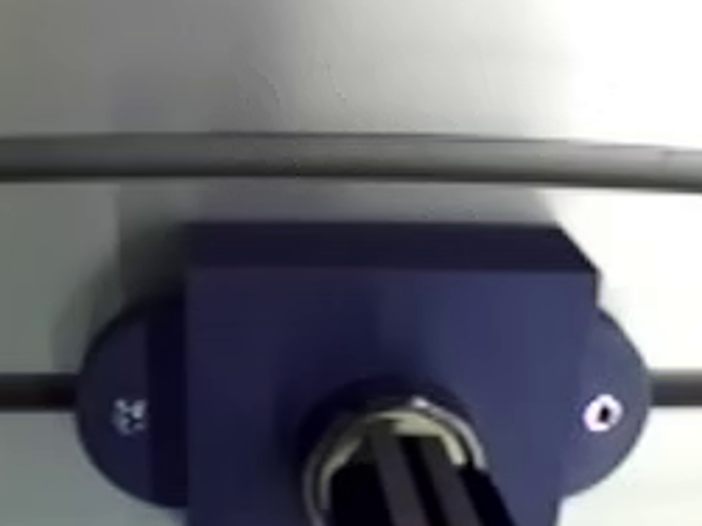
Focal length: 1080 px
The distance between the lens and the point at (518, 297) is 0.192 m.
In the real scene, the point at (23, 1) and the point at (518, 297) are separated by 0.103 m, point to point.
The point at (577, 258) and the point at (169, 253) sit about 0.078 m from each other.
